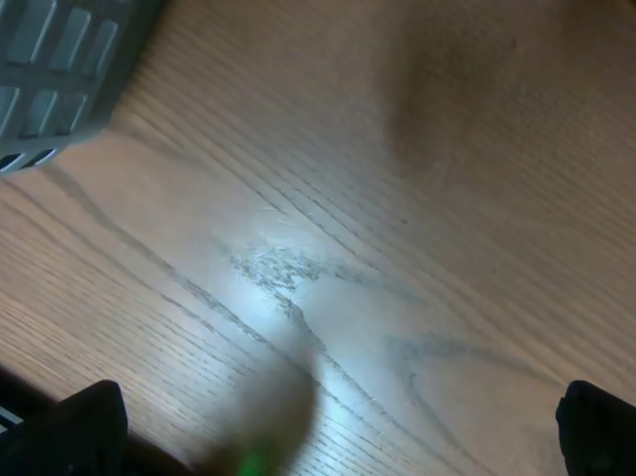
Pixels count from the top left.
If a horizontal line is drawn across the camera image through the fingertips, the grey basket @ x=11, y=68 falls above it.
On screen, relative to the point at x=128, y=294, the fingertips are lower.
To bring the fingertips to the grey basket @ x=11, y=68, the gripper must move 11.5 centimetres to the left, 6.1 centimetres up and 9.9 centimetres forward.
